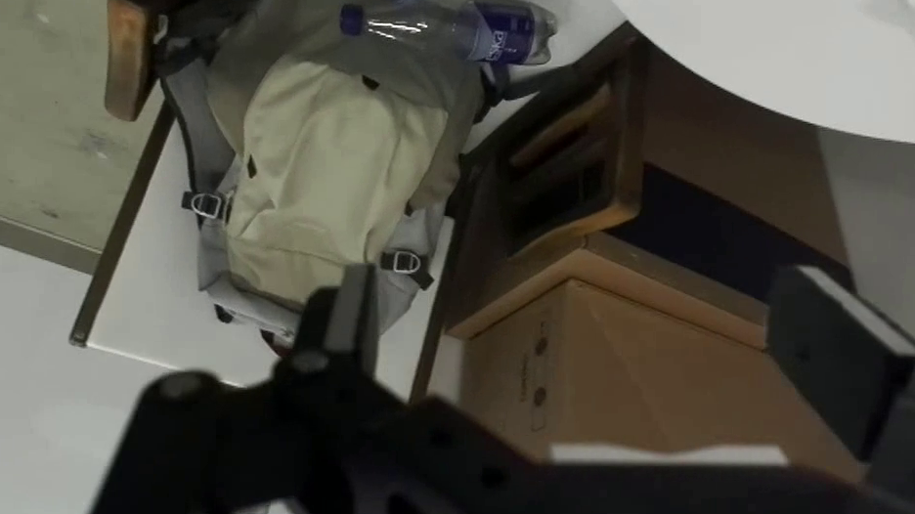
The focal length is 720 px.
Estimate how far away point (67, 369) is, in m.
2.523
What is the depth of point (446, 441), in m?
0.090
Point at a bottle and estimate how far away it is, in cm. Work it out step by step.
Position in the image: (498, 33)
Edge pixels: (341, 24), (550, 36)
Span in pixels = √((550 - 341)² + (36 - 24)²) = 209 px
True span ≈ 23.1 cm
Distance from the camera = focal length × true span / span in pixels = 720 × 23.1 / 209 = 79.6 cm
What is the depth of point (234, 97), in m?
0.787
